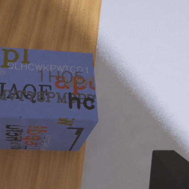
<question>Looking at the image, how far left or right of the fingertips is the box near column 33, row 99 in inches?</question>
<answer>left: 0.3 in</answer>
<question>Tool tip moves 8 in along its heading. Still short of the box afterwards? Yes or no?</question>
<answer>no</answer>
